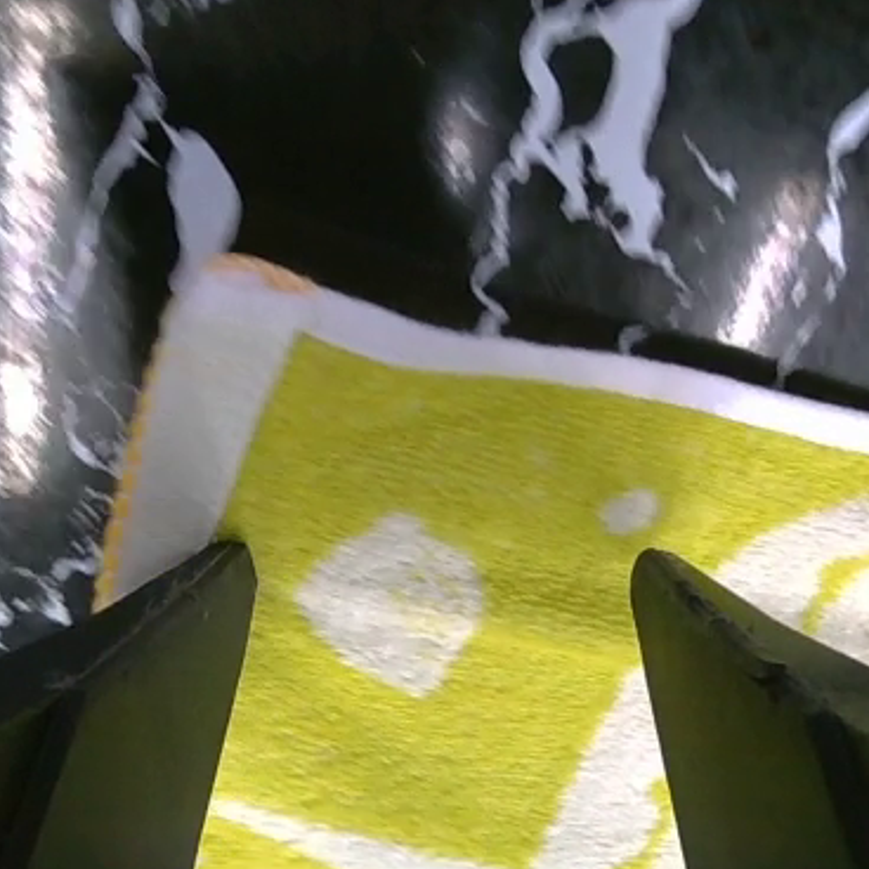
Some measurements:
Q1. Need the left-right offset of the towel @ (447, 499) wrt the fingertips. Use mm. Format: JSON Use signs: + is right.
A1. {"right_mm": 2}

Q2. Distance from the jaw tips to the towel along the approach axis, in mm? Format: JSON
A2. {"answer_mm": 8}

